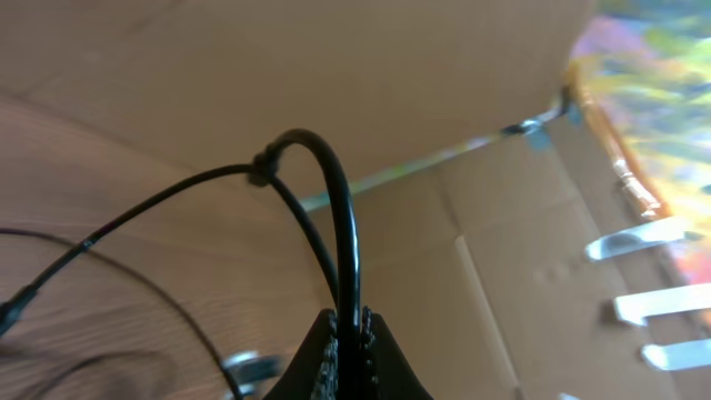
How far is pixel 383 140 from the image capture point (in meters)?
0.819

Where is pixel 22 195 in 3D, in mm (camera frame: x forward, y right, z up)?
(397, -371, 6)

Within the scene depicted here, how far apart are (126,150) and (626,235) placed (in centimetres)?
103.2

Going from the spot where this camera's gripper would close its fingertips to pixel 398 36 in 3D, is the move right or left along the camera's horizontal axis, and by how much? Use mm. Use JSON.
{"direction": "right", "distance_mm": 61}

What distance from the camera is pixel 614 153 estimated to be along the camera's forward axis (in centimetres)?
87.3

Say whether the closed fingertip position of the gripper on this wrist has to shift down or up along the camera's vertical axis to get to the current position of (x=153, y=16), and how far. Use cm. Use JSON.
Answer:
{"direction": "up", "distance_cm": 23.2}

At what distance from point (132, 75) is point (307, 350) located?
1.653ft

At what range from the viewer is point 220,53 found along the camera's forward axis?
459mm

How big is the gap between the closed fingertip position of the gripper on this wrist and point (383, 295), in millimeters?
918

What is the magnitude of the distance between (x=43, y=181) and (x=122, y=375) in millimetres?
248

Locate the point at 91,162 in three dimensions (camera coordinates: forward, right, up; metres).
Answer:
(0.492, -0.365, 0.052)

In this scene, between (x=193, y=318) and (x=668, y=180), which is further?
(x=668, y=180)

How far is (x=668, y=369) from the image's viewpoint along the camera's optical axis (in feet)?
2.483

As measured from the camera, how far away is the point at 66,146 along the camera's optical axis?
0.466 meters

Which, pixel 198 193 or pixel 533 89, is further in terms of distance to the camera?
pixel 533 89

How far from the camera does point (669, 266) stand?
0.794 meters

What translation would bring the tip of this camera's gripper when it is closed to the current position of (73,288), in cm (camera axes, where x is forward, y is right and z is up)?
(31.7, -32.6, -6.8)

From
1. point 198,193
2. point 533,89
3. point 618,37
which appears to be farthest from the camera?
point 618,37

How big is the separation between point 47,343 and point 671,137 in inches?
47.56

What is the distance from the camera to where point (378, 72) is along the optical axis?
1.901 feet

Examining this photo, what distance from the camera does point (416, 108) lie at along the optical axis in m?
0.718

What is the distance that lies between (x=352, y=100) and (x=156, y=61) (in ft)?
1.009

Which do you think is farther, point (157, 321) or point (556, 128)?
point (556, 128)

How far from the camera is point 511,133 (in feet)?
3.189

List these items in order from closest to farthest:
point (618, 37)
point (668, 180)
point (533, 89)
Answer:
point (533, 89), point (668, 180), point (618, 37)

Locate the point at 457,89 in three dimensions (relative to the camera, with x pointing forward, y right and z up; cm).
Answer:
(68.7, 19.2, 21.2)

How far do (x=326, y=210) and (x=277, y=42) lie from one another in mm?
669
